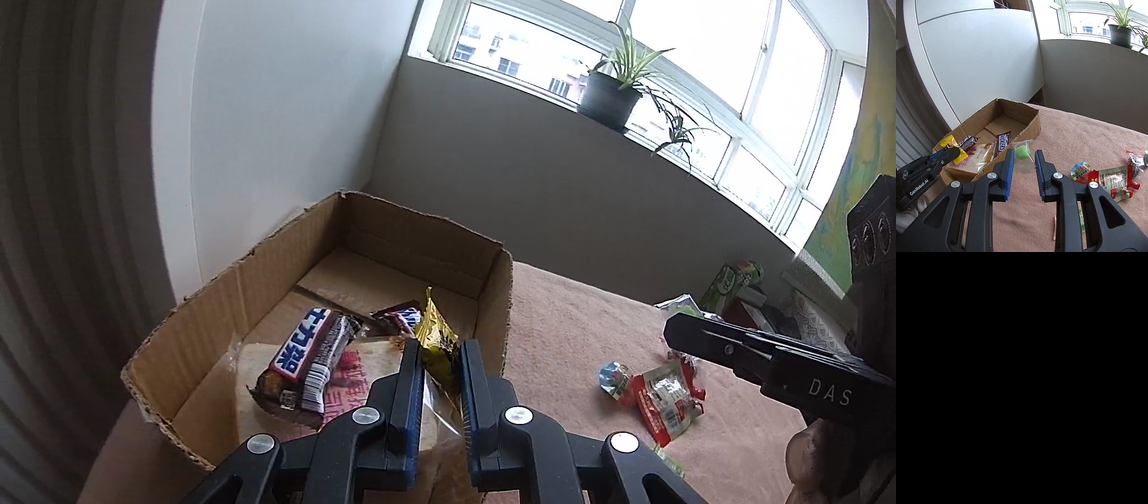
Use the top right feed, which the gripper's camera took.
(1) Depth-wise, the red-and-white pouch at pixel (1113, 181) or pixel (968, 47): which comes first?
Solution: Comparing the red-and-white pouch at pixel (1113, 181) and pixel (968, 47), the smaller distance from the camera belongs to the red-and-white pouch at pixel (1113, 181).
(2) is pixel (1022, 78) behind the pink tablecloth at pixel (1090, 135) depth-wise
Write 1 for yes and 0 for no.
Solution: 1
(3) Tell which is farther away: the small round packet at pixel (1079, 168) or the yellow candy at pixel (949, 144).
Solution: When the small round packet at pixel (1079, 168) and the yellow candy at pixel (949, 144) are compared by camera distance, the farther is the small round packet.
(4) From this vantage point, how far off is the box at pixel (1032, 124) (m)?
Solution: Looking through the camera, the box at pixel (1032, 124) is about 0.255 metres away.
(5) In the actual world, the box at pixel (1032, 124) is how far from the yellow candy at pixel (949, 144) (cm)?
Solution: The actual distance between the box at pixel (1032, 124) and the yellow candy at pixel (949, 144) is close to 16.8 centimetres.
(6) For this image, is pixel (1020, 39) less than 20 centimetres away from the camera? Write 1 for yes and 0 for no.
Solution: 0
